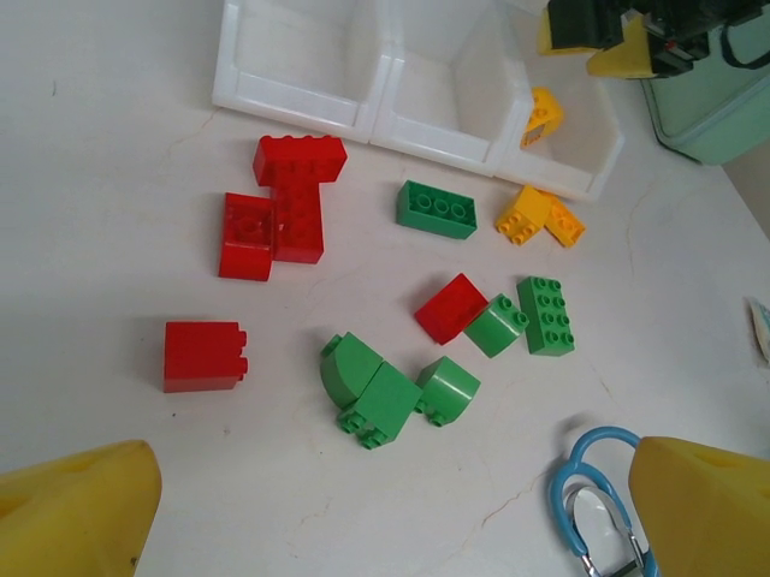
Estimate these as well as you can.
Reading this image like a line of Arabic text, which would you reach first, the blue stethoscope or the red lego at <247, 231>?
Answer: the blue stethoscope
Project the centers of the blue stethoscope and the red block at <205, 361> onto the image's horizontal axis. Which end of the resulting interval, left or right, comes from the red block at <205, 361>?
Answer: left
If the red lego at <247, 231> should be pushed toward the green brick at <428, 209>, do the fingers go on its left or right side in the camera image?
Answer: left
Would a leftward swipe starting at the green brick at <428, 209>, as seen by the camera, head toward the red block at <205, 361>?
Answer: yes
